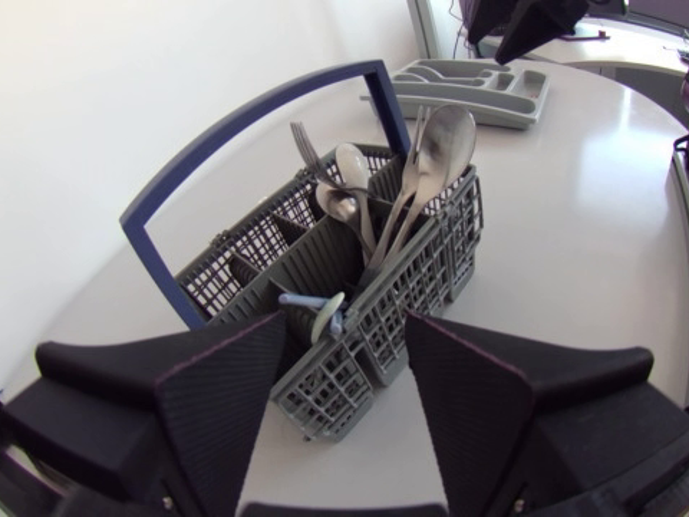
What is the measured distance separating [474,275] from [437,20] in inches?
56.07

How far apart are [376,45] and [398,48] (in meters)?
0.153

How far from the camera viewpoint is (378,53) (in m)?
1.034

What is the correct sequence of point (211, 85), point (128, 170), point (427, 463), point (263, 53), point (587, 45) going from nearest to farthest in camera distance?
1. point (427, 463)
2. point (128, 170)
3. point (211, 85)
4. point (263, 53)
5. point (587, 45)

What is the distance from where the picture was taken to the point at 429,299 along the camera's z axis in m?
0.242

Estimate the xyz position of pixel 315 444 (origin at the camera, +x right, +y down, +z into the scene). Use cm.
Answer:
(-2.4, 15.2, 23.4)

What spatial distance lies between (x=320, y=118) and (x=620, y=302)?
0.722m

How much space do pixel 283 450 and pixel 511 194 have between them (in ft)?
1.233

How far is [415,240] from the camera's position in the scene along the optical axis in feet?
0.633

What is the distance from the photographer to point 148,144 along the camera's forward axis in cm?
58.2

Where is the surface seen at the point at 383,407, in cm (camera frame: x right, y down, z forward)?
(3.1, 12.0, 24.2)

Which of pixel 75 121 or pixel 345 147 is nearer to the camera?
pixel 345 147

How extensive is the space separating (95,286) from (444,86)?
81.2 centimetres

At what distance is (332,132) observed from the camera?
0.651 metres

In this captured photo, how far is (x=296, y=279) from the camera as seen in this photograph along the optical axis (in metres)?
0.229

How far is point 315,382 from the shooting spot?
170 millimetres

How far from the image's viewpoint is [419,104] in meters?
0.540

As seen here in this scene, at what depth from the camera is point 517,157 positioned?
1.361 feet

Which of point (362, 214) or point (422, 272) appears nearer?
point (422, 272)

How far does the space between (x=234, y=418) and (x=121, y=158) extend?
2.264 feet

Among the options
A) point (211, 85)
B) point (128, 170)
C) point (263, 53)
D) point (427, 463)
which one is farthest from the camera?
point (263, 53)

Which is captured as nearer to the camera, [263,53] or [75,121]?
[75,121]

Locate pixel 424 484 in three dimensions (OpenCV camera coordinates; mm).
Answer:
(56, 164, 188)
